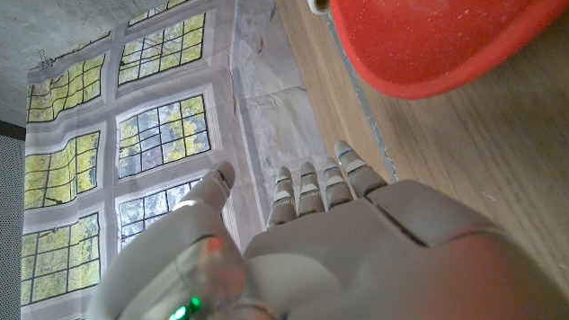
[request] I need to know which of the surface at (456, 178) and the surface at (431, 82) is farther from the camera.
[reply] My answer is the surface at (456, 178).
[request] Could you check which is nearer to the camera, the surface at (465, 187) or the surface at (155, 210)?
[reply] The surface at (465, 187).
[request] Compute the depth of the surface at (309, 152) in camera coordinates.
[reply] Estimated at 0.53 m.
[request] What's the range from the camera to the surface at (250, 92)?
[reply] Looks like 0.58 m.
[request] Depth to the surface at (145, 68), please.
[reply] About 0.63 m from the camera.
